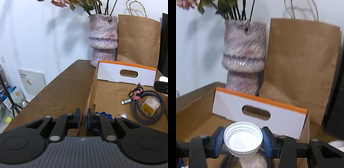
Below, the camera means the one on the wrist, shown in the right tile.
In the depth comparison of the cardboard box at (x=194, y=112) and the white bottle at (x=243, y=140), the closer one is the white bottle.
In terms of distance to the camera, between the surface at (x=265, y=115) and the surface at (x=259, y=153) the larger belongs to the surface at (x=265, y=115).
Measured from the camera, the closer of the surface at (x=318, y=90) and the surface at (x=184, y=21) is the surface at (x=318, y=90).
